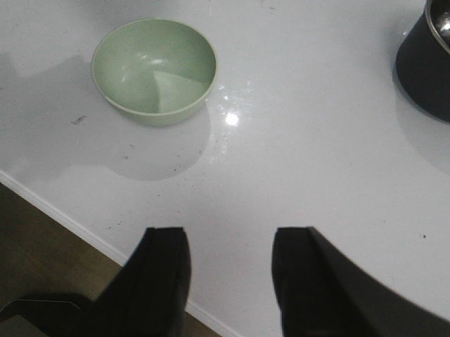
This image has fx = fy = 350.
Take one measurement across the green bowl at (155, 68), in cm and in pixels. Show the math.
True size ≈ 12.9 cm
Edges: (100, 42), (207, 92)
Size in the image = √((207 − 100)² + (92 − 42)²) = 118 px
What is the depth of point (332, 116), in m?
0.429
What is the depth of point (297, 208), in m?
0.375
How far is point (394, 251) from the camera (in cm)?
36.2
